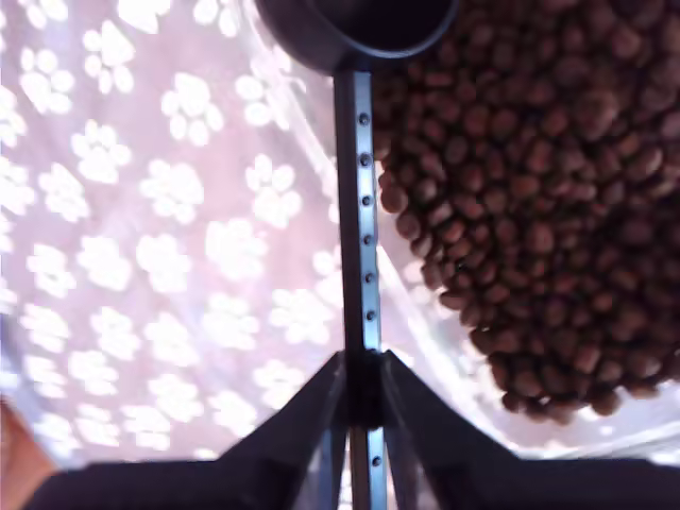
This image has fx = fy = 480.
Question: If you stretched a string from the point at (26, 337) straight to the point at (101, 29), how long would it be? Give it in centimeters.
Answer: 21.0 centimeters

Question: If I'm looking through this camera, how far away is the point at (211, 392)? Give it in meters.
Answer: 0.278 meters

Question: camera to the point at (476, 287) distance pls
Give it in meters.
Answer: 0.162 meters

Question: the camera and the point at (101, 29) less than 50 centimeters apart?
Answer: yes

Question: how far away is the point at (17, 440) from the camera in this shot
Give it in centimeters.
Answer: 36.9 centimeters

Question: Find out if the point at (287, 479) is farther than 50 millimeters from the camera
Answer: yes

